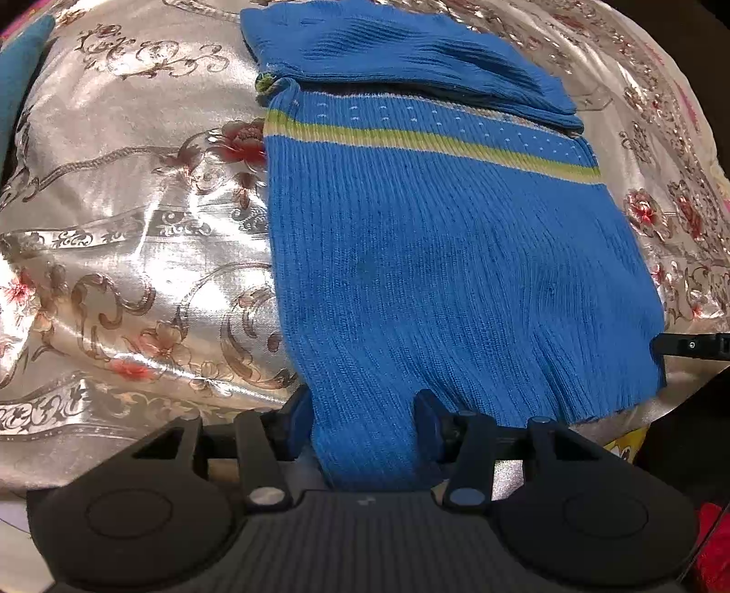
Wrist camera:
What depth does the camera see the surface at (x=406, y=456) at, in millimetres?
Roughly 143 mm from the viewpoint.
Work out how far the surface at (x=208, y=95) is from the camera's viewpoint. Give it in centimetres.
I'd say 18.3 cm.
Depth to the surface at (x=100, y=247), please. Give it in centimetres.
13.2 cm from the camera.
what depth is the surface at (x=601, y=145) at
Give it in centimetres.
Its depth is about 31.4 cm.
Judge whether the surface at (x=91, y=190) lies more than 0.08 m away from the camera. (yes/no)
yes
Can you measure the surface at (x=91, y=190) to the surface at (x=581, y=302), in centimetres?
Close to 31.3 cm.
